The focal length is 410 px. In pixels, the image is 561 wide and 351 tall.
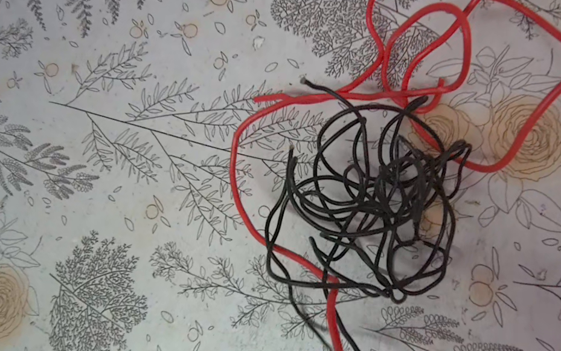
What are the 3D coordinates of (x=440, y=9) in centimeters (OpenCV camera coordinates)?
(8.3, -7.9, 20.6)

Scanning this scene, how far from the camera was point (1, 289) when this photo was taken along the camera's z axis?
0.244 m

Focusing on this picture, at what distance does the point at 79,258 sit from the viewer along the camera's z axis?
0.235 m

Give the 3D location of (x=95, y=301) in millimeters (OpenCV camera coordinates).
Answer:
(-96, 63, 226)

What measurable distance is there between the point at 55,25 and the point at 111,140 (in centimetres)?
8.3

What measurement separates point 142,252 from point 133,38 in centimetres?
11.6

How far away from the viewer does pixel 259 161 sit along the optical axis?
0.216 meters

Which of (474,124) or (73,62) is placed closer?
(474,124)

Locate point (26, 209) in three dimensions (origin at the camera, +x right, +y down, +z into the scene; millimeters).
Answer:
(-141, 20, 252)

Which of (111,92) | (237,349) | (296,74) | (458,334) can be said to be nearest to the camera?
(458,334)

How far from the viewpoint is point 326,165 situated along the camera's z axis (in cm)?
20.3

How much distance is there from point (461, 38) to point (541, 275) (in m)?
0.114

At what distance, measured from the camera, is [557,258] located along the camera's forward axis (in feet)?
0.537

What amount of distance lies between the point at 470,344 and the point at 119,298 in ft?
0.579

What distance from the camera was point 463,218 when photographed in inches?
7.07

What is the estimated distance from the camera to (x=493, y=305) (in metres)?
0.167

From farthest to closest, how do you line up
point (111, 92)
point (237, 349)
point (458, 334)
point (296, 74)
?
point (111, 92) → point (296, 74) → point (237, 349) → point (458, 334)

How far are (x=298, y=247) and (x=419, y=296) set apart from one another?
0.062 m

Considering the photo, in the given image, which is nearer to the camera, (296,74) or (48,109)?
(296,74)

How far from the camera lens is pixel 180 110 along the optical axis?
23.6 cm

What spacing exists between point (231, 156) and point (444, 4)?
0.132m

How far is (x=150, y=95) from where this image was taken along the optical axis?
0.801ft

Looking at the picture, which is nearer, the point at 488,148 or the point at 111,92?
the point at 488,148
